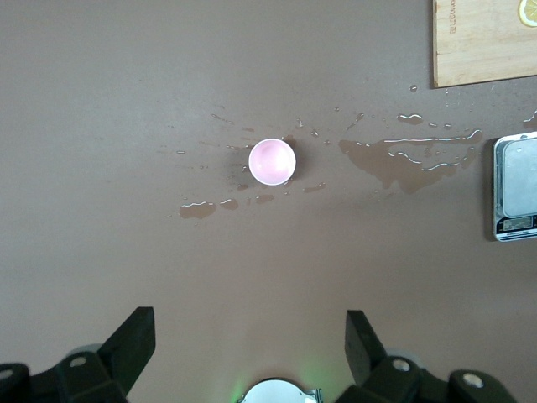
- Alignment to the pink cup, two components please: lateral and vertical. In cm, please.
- right: 1.3 cm / up: 10.6 cm
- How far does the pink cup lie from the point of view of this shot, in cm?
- 58.0 cm
